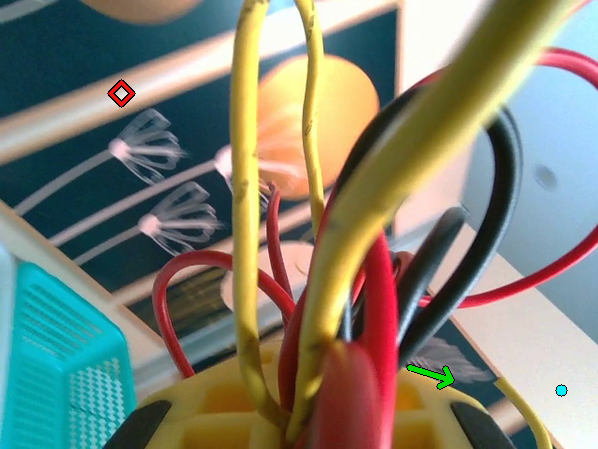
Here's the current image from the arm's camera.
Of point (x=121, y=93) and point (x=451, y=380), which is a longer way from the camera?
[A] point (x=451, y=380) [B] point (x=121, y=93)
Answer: [A]
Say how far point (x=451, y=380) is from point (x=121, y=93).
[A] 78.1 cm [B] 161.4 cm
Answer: [A]
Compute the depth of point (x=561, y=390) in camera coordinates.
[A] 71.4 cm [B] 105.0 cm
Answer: [A]
